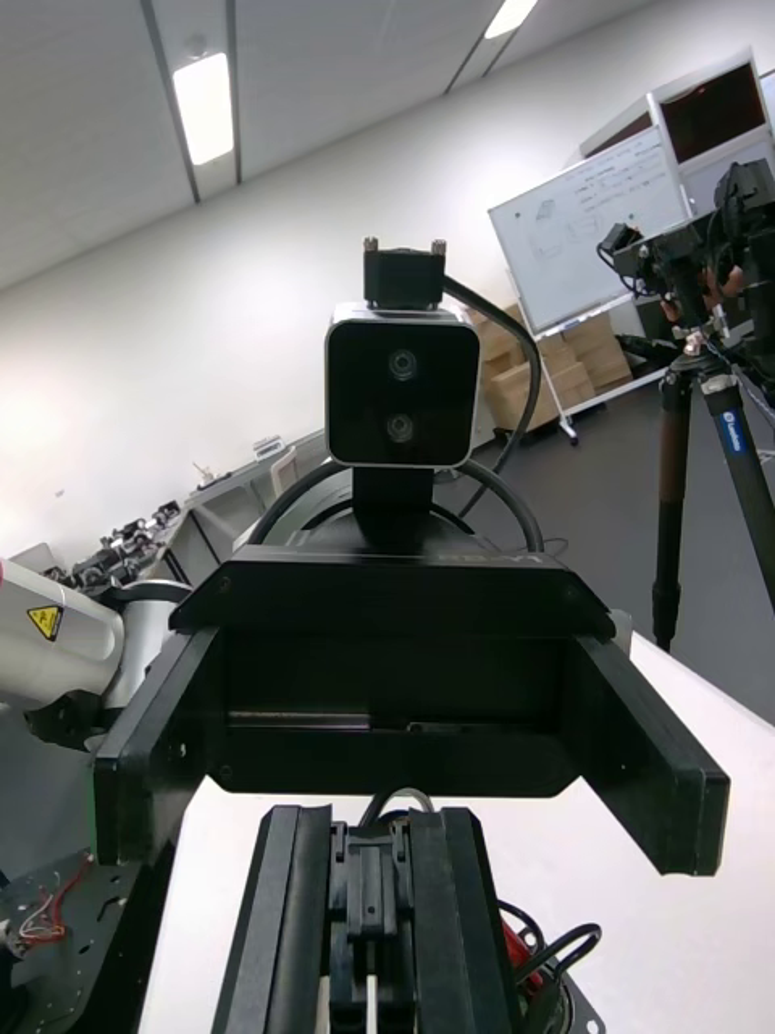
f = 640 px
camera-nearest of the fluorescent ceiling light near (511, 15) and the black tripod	black tripod
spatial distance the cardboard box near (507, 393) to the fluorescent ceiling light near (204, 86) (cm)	268.4
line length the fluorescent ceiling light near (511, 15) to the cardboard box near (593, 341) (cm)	223.5
